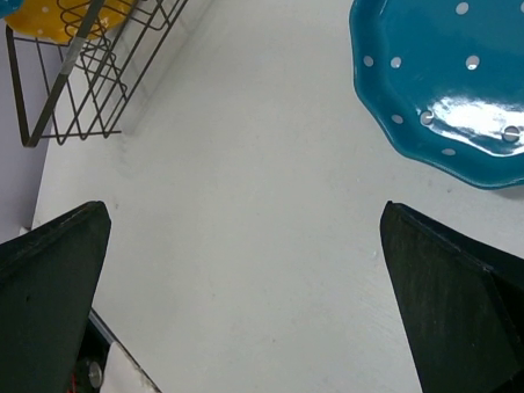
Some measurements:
In the pointing direction, the distance still to close between the jaws and the teal blue plate near 484,17 is 13.9 centimeters.
With respect to the fingers, the teal blue plate near 484,17 is located on the right.
